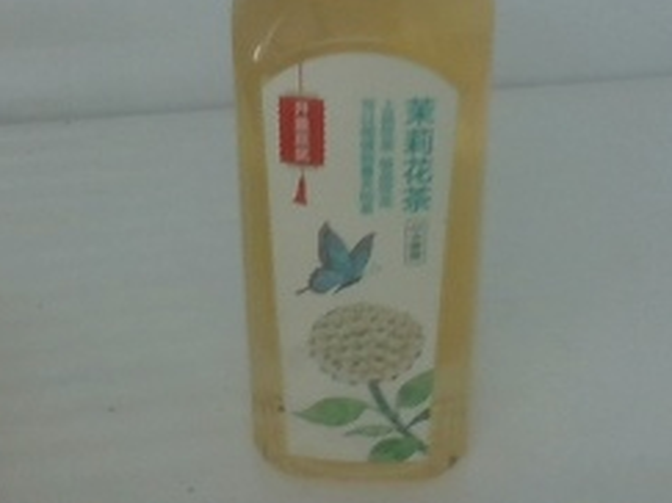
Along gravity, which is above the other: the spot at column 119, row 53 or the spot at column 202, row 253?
the spot at column 119, row 53

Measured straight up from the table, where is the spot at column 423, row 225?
about 0.090 m

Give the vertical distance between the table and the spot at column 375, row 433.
about 0.024 m

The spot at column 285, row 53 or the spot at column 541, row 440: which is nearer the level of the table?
the spot at column 541, row 440

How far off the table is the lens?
about 0.243 m

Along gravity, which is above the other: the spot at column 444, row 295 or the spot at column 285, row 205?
the spot at column 285, row 205

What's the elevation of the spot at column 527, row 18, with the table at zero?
about 0.034 m

